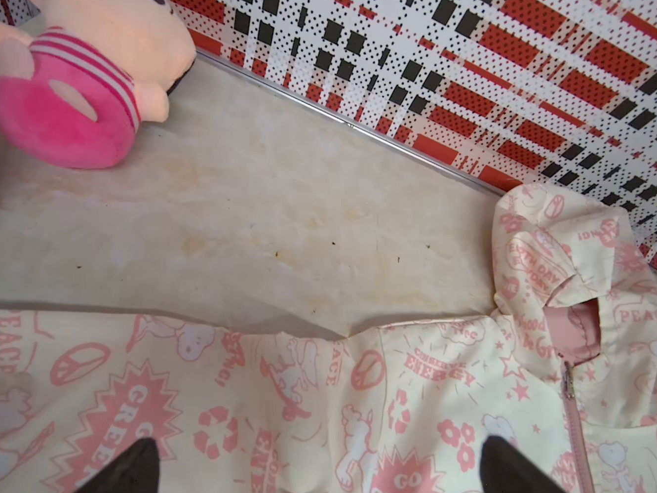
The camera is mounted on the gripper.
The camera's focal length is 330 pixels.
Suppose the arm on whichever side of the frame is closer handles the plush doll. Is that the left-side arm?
Yes.
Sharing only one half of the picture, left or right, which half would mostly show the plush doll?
Left.
